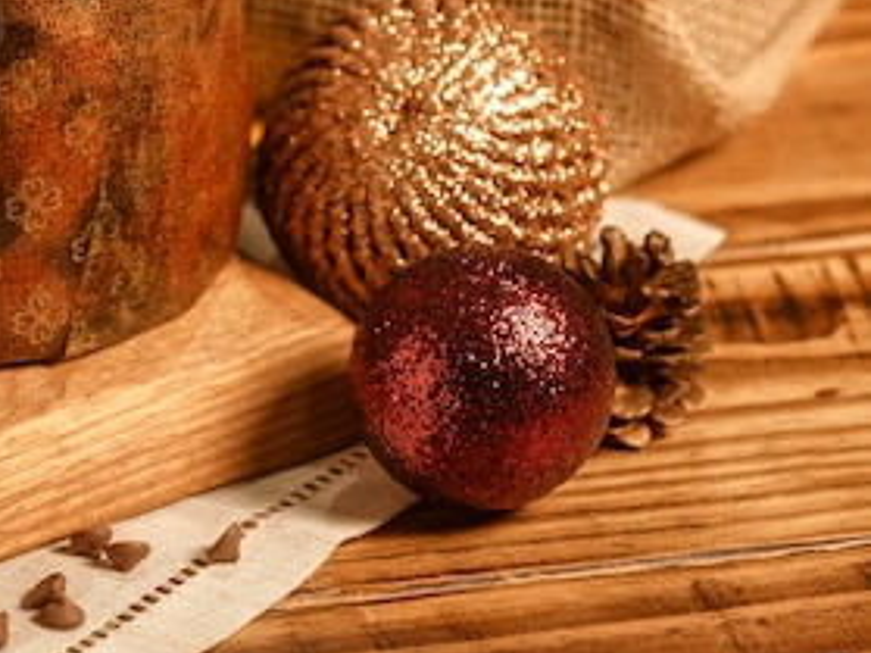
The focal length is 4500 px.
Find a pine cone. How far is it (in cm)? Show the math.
Pixel: (647, 332)
Opposite edges: (619, 229), (663, 435)
Size in the image = √((663 - 619)² + (435 - 229)²) = 211 px
Real size ≈ 4.6 cm
Distance = focal length × real size / size in the image = 4500 × 4.6 / 211 = 98.1 cm
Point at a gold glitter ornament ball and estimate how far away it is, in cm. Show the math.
Pixel: (426, 145)
Opposite edges: (260, 185), (594, 104)
Size in the image = √((594 - 260)² + (185 - 104)²) = 344 px
Real size ≈ 7.6 cm
Distance = focal length × real size / size in the image = 4500 × 7.6 / 344 = 99.4 cm
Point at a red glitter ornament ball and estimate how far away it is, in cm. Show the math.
Pixel: (482, 376)
Opposite edges: (351, 363), (610, 392)
Size in the image = √((610 - 351)² + (392 - 363)²) = 261 px
Real size ≈ 5.4 cm
Distance = focal length × real size / size in the image = 4500 × 5.4 / 261 = 93.1 cm
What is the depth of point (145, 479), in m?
0.951
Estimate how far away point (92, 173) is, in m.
0.940
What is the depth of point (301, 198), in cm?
99.8
